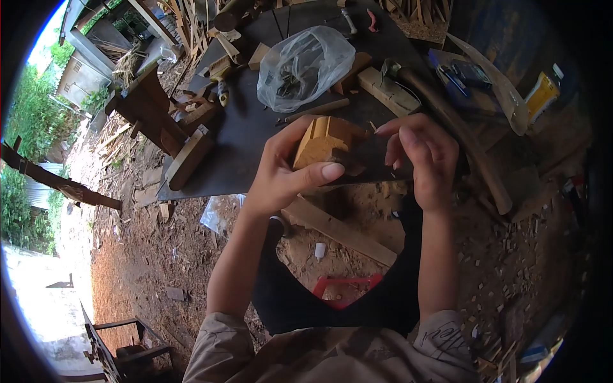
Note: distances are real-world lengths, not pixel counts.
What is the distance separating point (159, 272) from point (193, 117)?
163.9 cm

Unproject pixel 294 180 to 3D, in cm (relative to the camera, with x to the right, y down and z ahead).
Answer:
(-0.7, -1.1, 18.6)

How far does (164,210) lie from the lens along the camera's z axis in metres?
1.373

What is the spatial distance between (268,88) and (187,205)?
137.4 centimetres

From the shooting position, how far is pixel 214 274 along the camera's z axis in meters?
0.273

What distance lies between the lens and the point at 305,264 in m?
1.063

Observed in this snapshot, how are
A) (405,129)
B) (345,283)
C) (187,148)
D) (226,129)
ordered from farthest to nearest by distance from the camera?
(345,283) → (226,129) → (187,148) → (405,129)

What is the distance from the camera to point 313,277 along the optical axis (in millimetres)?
1026

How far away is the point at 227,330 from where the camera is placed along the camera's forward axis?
0.235 metres

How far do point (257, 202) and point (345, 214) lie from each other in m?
0.819

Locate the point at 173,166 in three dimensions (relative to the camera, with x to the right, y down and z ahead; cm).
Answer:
(-23.6, -4.7, 30.2)

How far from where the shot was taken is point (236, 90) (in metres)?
0.361

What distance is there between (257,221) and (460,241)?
1118mm

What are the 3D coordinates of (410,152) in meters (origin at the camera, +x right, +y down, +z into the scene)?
(0.095, -0.035, 0.153)

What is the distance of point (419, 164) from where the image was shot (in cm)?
15.2

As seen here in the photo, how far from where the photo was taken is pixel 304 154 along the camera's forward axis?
0.592ft

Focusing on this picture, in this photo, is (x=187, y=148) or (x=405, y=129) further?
(x=187, y=148)

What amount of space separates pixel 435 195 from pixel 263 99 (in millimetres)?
282

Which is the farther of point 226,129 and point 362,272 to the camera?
point 362,272

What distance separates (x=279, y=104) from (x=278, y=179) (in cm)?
16.9

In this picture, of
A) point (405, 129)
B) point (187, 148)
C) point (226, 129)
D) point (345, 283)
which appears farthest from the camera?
point (345, 283)

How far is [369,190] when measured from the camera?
100.7 cm
